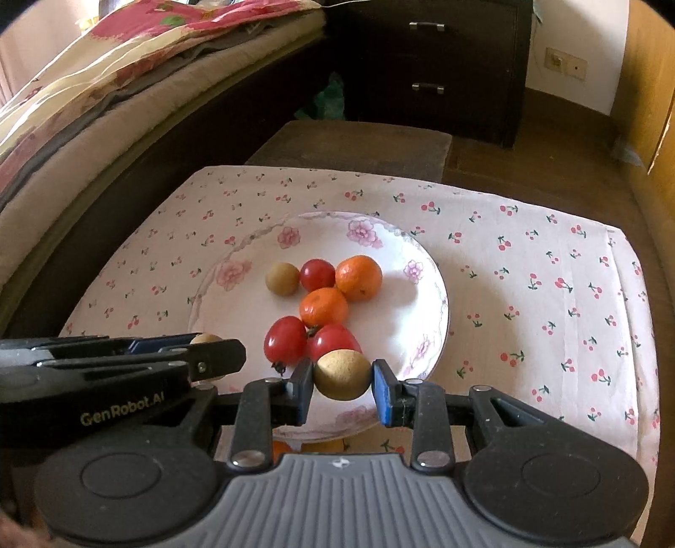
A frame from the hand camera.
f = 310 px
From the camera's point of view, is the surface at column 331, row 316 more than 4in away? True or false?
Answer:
True.
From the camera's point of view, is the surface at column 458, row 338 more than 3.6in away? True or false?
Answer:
True.
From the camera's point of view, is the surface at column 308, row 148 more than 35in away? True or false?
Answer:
False.
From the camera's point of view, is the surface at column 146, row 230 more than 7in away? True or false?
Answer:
True.
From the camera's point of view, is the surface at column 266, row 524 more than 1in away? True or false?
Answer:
True.
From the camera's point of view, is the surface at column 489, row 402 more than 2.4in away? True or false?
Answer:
True.
